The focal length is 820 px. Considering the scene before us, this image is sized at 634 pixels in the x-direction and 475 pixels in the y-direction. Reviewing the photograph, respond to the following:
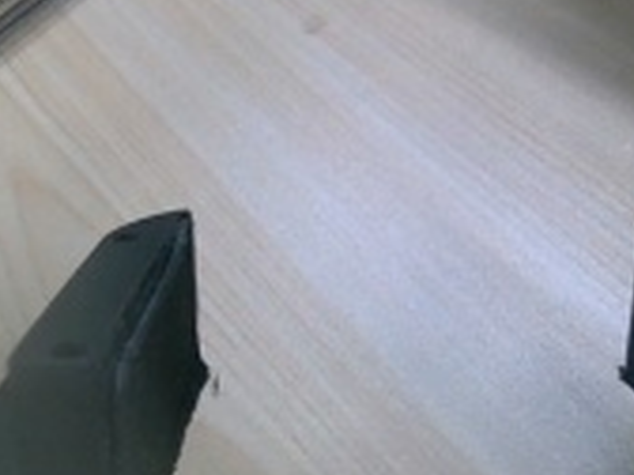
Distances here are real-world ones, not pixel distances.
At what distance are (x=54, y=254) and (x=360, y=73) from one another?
0.266ft

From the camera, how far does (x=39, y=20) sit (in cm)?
23.8

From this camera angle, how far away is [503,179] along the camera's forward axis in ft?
0.519

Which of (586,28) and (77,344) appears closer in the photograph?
(77,344)

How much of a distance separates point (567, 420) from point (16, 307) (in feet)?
0.396

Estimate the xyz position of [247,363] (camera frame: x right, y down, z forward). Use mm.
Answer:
(-13, 24, 158)

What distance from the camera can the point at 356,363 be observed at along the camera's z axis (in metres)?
0.150

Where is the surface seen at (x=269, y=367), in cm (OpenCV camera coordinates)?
(-0.9, 2.4, 15.6)

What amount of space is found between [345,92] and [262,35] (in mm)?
33

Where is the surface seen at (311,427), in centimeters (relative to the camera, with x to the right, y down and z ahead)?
(-0.1, 3.4, 14.7)

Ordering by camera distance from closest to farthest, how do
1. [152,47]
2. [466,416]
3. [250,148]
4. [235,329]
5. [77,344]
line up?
[77,344] < [466,416] < [235,329] < [250,148] < [152,47]

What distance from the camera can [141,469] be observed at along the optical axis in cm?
7.8

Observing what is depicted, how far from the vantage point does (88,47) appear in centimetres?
22.4

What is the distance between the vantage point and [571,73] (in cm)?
16.5

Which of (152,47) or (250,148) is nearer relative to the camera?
(250,148)

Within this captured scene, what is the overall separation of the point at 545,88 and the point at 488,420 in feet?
0.229

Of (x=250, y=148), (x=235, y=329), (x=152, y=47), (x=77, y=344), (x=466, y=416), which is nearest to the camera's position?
(x=77, y=344)

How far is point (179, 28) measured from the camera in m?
0.215

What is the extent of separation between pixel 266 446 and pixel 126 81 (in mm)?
108

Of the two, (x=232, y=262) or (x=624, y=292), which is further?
(x=232, y=262)

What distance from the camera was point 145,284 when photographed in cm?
8.5

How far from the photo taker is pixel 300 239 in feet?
0.550
